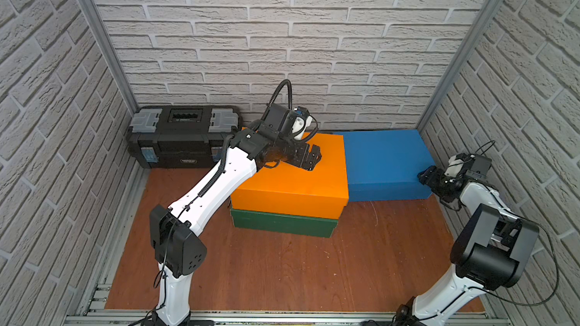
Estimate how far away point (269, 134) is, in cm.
61.1
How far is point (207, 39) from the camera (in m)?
0.933
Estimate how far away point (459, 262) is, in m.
0.514
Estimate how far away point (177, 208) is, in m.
0.495
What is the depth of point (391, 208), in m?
1.015
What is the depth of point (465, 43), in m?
0.913
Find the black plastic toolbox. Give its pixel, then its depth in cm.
(157, 136), 99.0 cm
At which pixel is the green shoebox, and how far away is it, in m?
(246, 219), 0.896 m
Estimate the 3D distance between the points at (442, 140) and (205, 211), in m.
0.995
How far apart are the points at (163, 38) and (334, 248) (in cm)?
89.6
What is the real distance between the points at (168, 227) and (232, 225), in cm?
42.6
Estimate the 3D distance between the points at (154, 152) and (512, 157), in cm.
111.2
